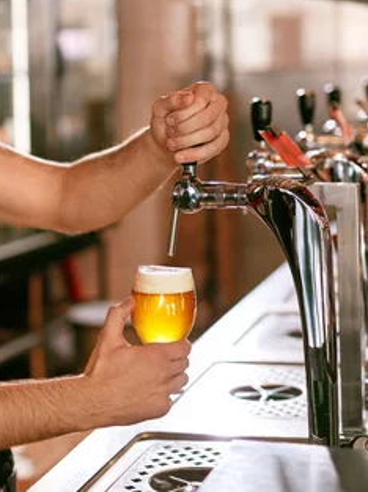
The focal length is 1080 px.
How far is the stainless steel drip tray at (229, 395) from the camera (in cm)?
182.7
